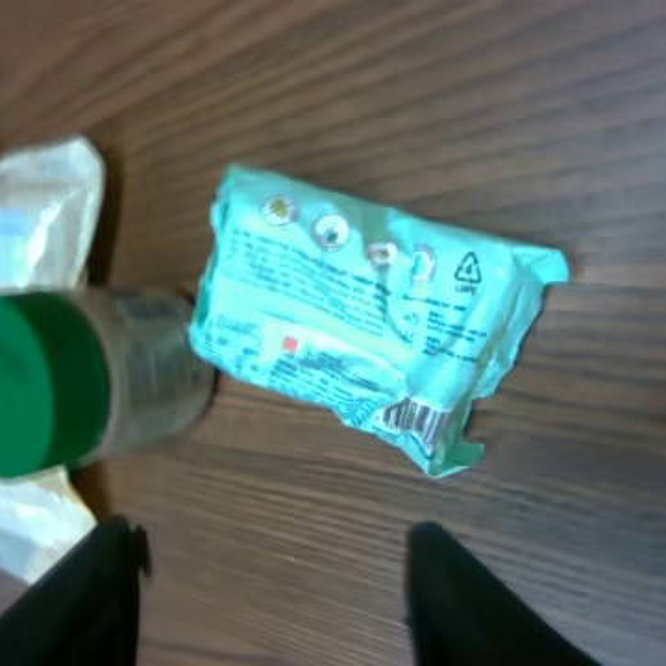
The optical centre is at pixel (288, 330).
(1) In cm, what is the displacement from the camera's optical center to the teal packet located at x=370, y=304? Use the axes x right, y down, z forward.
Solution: (2.6, -0.8, 19.1)
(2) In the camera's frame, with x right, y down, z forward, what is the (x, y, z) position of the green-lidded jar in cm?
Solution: (-6.8, 1.6, 19.5)
